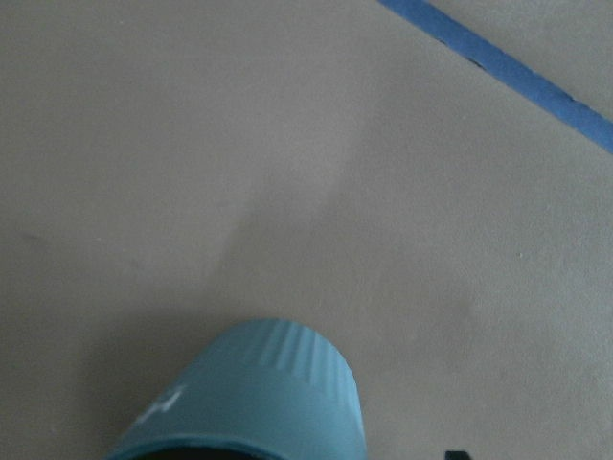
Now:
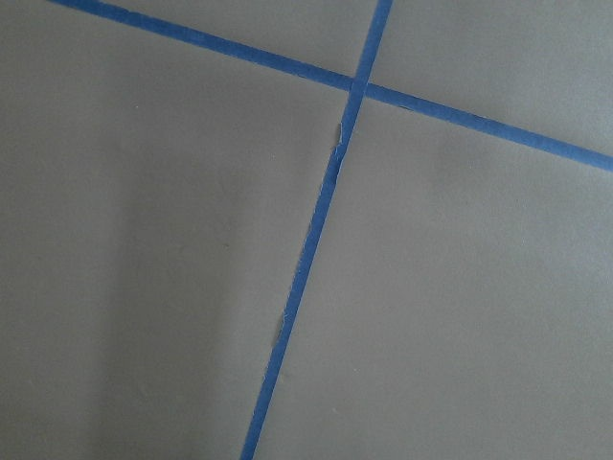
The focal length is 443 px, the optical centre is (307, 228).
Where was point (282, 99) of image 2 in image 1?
out of view
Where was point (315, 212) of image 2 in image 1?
out of view
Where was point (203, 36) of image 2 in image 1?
out of view
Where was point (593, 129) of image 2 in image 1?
out of view
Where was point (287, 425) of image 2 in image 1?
out of view
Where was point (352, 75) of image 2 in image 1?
out of view
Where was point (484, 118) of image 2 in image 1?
out of view
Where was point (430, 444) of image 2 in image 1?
out of view
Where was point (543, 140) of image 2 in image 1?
out of view
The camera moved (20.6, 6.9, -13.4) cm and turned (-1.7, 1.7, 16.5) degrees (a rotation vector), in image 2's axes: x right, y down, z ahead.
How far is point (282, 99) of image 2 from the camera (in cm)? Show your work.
Same point in image 1: out of view, so can't triangulate
Depth ≈ 32.1 cm
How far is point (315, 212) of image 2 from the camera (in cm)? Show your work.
Same point in image 1: out of view, so can't triangulate
Depth ≈ 33.3 cm
